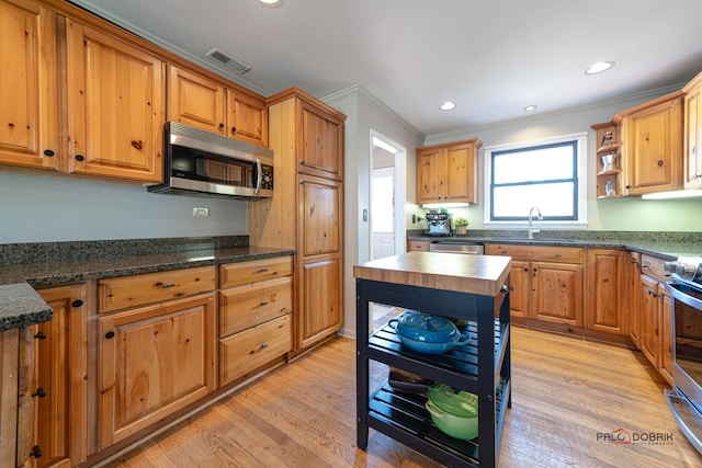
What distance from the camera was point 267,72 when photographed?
2439 mm

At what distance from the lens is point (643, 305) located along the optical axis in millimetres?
2227

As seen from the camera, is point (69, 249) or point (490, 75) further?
point (490, 75)

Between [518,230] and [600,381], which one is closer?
[600,381]

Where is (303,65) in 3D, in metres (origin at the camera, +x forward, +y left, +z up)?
(2.33, 0.41, 1.45)

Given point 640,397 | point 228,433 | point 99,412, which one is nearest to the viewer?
point 99,412

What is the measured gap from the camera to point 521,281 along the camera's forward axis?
3.05 metres

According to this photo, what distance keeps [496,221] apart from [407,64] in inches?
98.3

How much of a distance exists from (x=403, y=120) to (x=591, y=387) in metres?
3.28

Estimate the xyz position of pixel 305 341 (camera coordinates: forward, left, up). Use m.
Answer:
(2.38, 0.40, -0.94)

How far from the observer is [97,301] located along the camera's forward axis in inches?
50.9

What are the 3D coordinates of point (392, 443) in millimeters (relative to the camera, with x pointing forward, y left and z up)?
(1467, -222, -1128)

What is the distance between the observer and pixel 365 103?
113 inches

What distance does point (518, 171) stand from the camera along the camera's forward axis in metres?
3.72

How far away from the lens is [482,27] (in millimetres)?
1928

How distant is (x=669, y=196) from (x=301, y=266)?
3.69 metres

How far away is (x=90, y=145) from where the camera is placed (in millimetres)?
1526

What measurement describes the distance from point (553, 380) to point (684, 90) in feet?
8.52

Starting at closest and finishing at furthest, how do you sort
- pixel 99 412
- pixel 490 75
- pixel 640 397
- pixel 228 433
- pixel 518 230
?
pixel 99 412, pixel 228 433, pixel 640 397, pixel 490 75, pixel 518 230

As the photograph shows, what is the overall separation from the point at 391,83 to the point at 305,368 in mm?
2729

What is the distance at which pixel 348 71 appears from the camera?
8.00ft

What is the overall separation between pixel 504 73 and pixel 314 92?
1816 mm

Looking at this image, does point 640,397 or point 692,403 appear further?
point 640,397
